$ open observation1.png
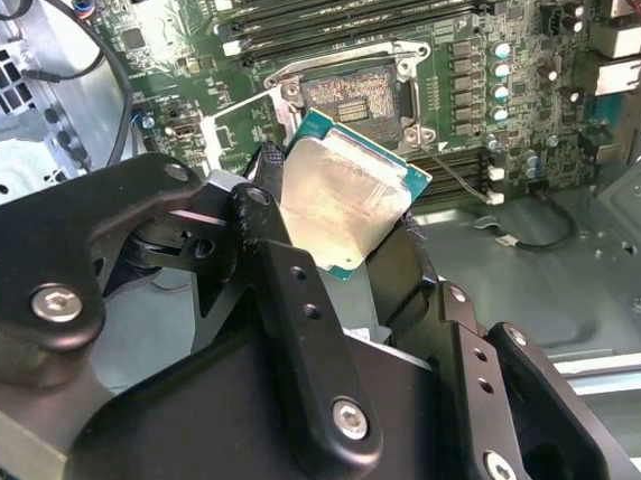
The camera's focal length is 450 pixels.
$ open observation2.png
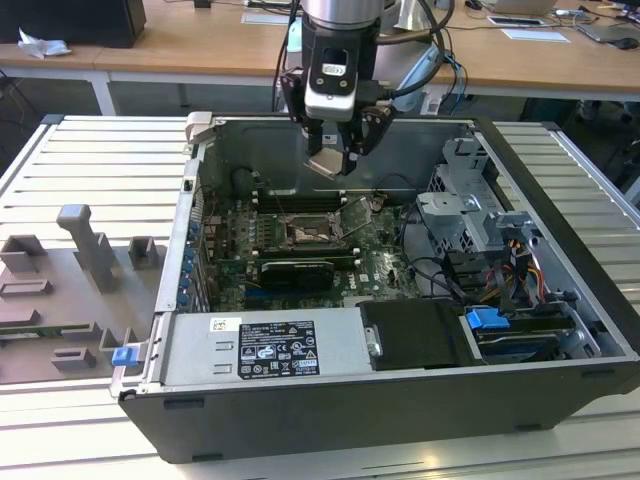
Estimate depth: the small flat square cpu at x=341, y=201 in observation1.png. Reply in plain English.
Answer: Looking through the camera, the small flat square cpu at x=341, y=201 in observation1.png is about 0.143m away.
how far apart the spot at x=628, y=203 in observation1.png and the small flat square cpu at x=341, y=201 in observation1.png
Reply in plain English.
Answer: The segment joining the spot at x=628, y=203 in observation1.png and the small flat square cpu at x=341, y=201 in observation1.png has a length of 0.200m.
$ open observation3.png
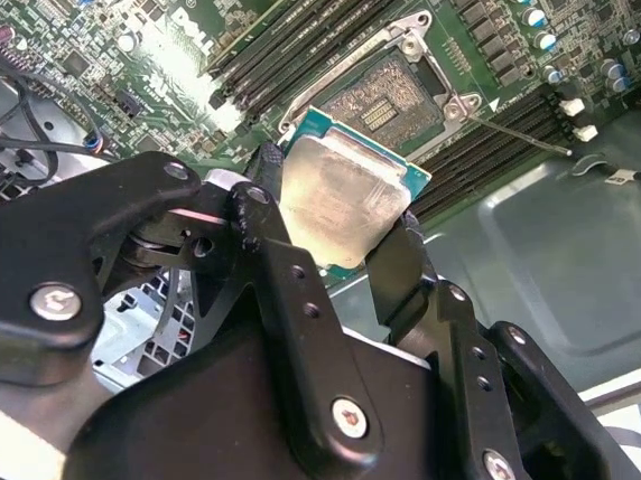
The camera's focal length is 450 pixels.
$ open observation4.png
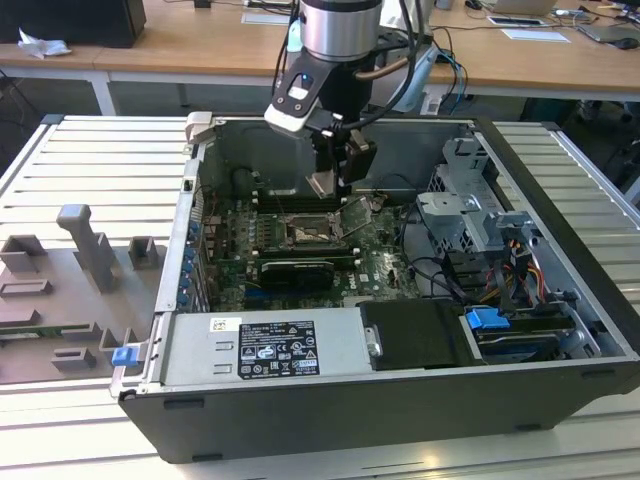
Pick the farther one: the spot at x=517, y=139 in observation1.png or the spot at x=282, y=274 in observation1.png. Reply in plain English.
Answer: Looking at the spot at x=517, y=139 in observation1.png and the spot at x=282, y=274 in observation1.png, the one further back is the spot at x=517, y=139 in observation1.png.
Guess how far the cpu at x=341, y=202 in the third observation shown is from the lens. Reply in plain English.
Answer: The camera sees the cpu at x=341, y=202 in the third observation shown at a depth of 0.143m.
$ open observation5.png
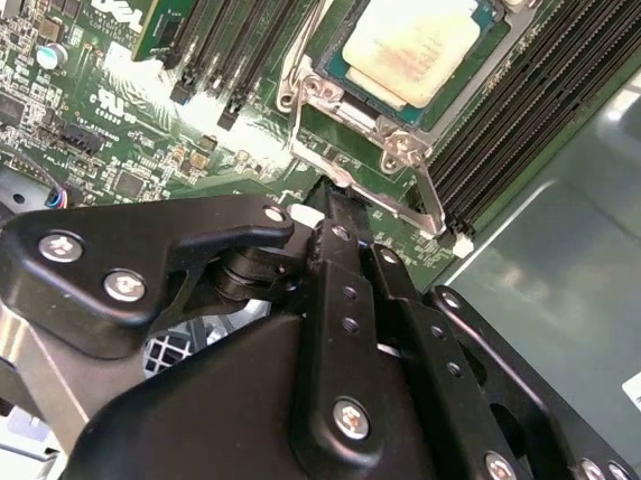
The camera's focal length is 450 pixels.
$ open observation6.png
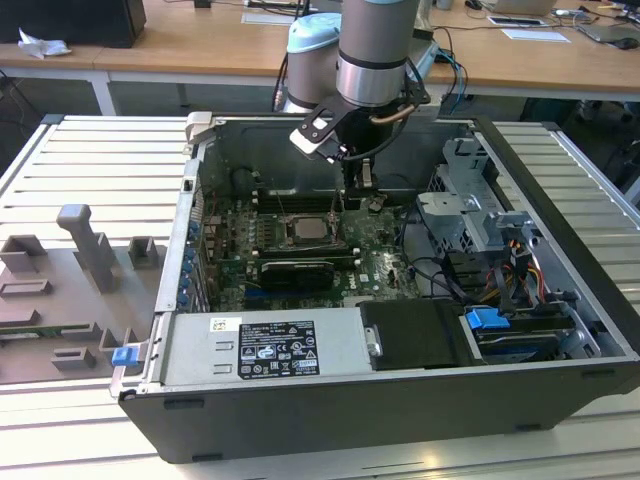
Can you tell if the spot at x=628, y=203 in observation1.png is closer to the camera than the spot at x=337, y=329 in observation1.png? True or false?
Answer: false
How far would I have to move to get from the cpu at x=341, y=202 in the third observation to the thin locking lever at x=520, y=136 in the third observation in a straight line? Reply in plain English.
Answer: The distance of the cpu at x=341, y=202 in the third observation from the thin locking lever at x=520, y=136 in the third observation is about 0.175m.
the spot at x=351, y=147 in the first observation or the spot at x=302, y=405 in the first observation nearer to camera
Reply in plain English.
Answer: Measured from the camera, the closer of the spot at x=351, y=147 in the first observation and the spot at x=302, y=405 in the first observation is the spot at x=302, y=405 in the first observation.
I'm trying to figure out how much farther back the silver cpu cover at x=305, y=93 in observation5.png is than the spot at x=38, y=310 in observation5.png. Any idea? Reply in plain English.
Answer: The extra depth of the silver cpu cover at x=305, y=93 in observation5.png over the spot at x=38, y=310 in observation5.png is 0.119m.
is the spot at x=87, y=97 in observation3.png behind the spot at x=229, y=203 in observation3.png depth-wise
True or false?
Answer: true
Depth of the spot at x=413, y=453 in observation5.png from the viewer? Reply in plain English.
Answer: The spot at x=413, y=453 in observation5.png sits 0.071m from the camera.
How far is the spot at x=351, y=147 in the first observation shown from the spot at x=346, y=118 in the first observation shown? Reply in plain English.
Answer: The straight-line distance between the spot at x=351, y=147 in the first observation shown and the spot at x=346, y=118 in the first observation shown is 0.162m.
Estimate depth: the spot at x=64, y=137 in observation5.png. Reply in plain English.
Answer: Along the camera's viewing axis, the spot at x=64, y=137 in observation5.png is 0.184m out.
